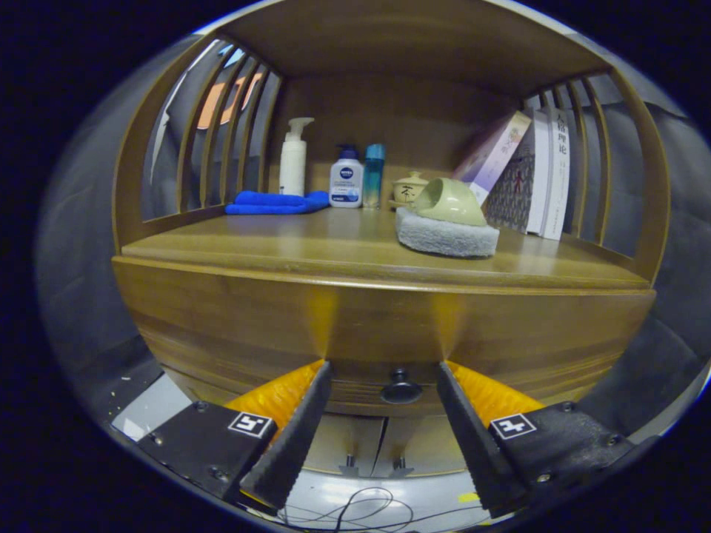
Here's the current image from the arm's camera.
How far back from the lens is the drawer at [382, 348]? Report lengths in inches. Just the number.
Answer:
5.0
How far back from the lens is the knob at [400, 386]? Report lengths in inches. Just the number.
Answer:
4.5
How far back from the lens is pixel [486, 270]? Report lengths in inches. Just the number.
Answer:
4.6
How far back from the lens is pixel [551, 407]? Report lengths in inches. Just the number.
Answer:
2.0
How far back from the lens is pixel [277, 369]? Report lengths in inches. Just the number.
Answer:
5.6
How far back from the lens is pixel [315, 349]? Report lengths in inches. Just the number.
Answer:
5.2
